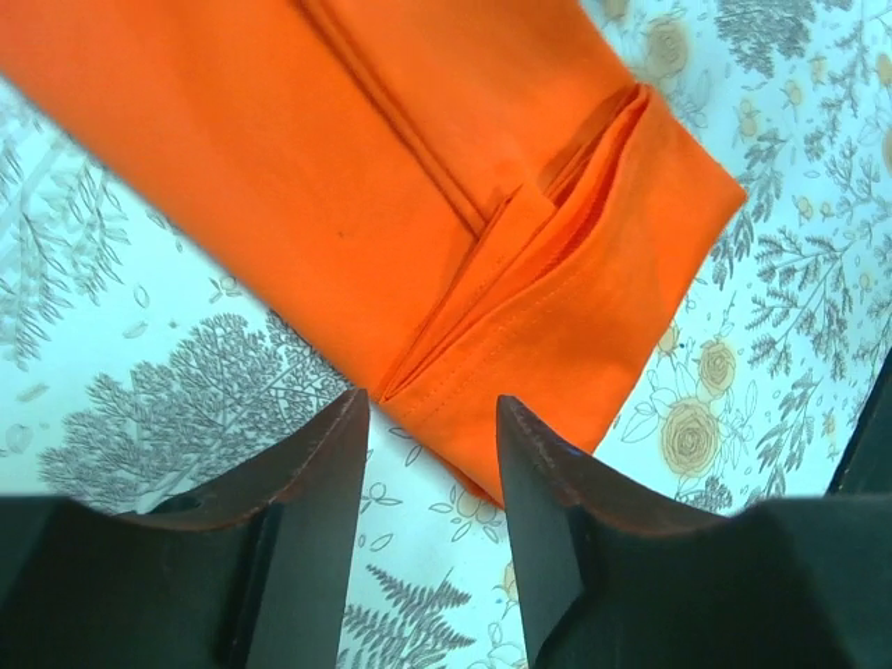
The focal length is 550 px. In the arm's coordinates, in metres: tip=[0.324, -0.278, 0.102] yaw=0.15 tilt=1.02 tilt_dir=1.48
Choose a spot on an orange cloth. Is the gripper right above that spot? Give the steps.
Orange cloth: at (443, 181)
Going straight down, the gripper lands at: (375, 402)
Error right in the picture ≈ 0.029 m
Error up in the picture ≈ 0.092 m
Picture right, in the arm's axes = (cos(yaw), sin(yaw)) = (cos(0.15), sin(0.15)) = (0.989, 0.149)
Picture up, in the arm's axes = (-sin(yaw), cos(yaw)) = (-0.149, 0.989)
Move = error right × picture right + error up × picture up = 0.029 × (0.989, 0.149) + 0.092 × (-0.149, 0.989) = (0.015, 0.095) m
New position = tip + move = (0.324, -0.278) + (0.015, 0.095) = (0.339, -0.183) m
Length of the move = √(0.015² + 0.095²) = 0.096 m
Lined up (within 0.02 m)? 0.096 ≥ 0.02, so no
